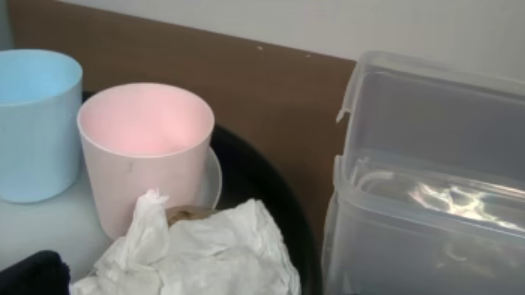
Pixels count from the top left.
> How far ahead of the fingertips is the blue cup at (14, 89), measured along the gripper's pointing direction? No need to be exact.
24 cm
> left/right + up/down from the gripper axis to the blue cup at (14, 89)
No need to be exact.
Left 20 cm, down 6 cm
